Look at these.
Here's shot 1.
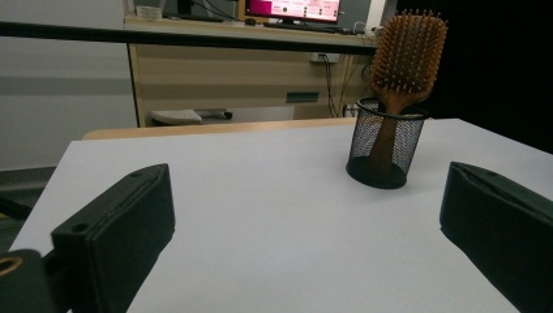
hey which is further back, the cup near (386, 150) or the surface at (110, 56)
I think the surface at (110, 56).
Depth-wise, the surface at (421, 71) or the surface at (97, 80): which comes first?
The surface at (421, 71) is closest.
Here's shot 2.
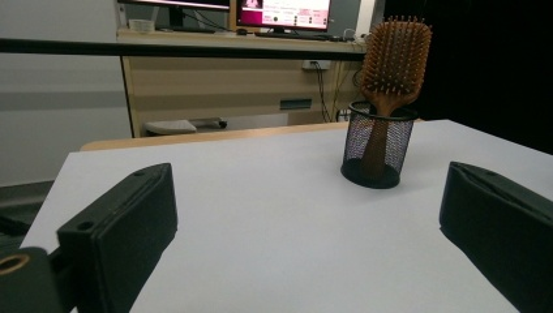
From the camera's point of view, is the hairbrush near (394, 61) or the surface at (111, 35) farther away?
Farther: the surface at (111, 35)
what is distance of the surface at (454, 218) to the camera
It's about 8.6 centimeters away.
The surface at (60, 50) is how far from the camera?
The camera is 89.3 centimeters from the surface at (60, 50).
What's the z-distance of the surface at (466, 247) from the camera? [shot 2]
It's roughly 8.2 centimeters from the lens.
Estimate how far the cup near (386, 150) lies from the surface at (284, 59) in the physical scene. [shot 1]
It's about 131.1 centimeters.
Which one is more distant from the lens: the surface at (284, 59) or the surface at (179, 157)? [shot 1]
The surface at (284, 59) is further.
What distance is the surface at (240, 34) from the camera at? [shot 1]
135.6 centimeters from the camera.
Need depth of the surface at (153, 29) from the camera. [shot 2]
The camera is 126.0 centimeters from the surface at (153, 29).
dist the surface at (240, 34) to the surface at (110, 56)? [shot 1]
Approximately 58.6 centimeters.
